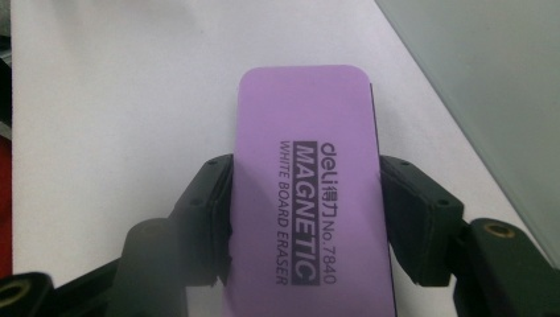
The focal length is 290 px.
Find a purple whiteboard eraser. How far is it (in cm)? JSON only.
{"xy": [309, 271], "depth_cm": 7.3}
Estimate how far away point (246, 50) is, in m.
0.15
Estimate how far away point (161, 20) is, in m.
0.16
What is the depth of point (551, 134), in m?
0.10
